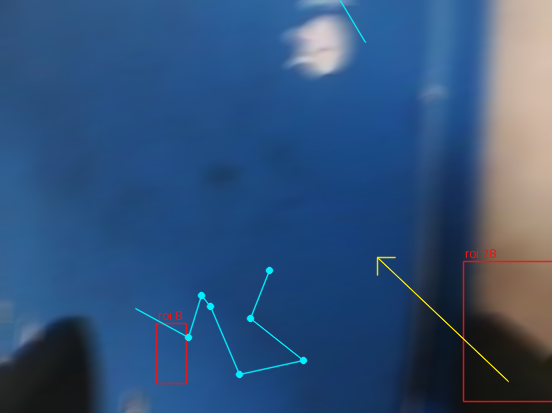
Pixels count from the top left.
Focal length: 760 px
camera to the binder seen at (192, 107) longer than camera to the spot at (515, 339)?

Yes.

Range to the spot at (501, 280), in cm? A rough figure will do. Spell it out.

Twelve centimetres.

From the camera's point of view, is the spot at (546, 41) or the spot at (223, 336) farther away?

The spot at (223, 336).

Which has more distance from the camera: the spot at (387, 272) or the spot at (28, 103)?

The spot at (28, 103).

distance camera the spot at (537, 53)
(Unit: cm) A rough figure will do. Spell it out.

Eleven centimetres.

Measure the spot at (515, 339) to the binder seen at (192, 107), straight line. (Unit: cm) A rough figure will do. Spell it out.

Seven centimetres.

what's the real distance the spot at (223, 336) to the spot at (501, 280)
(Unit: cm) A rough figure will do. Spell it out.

Five centimetres.

